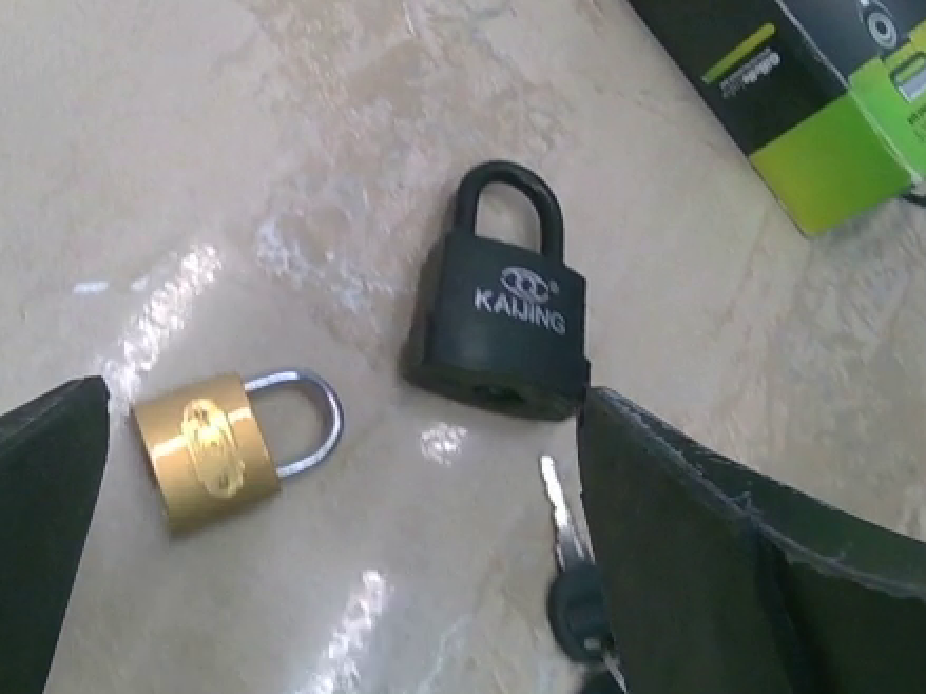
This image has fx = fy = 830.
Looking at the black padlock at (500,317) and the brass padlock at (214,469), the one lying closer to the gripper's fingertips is the brass padlock.
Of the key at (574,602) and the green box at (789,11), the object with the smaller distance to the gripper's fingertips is the key.
